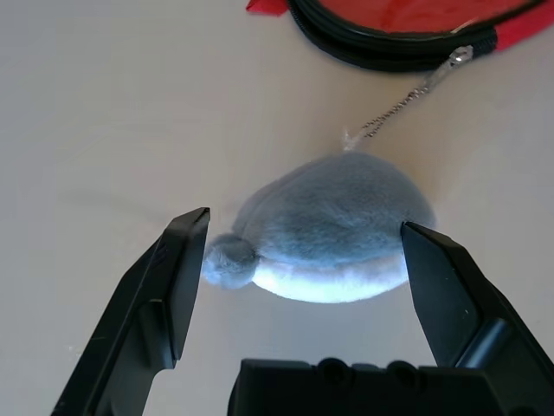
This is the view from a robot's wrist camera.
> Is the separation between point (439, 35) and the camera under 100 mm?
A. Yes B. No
B. No
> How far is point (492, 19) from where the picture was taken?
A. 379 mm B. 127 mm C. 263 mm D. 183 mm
D. 183 mm
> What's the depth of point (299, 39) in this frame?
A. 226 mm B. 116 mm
A. 226 mm
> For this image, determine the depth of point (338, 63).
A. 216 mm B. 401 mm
A. 216 mm
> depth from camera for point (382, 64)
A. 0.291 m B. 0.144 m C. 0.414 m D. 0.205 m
D. 0.205 m
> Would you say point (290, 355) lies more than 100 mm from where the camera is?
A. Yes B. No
A. Yes
